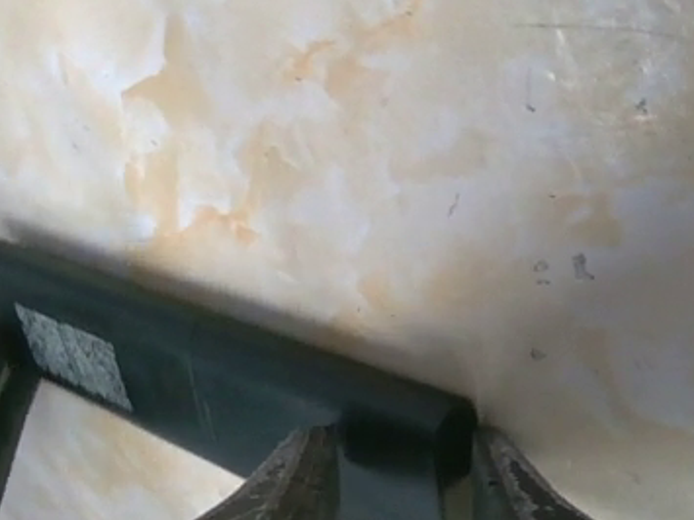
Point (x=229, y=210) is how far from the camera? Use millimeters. 166 millimeters
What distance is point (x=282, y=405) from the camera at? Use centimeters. 16.1 centimeters
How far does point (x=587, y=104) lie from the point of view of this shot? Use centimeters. 10.4 centimeters
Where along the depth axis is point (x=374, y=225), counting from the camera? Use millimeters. 141 millimeters
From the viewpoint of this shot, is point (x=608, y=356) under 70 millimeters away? Nope
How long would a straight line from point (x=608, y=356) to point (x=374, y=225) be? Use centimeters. 4.4 centimeters
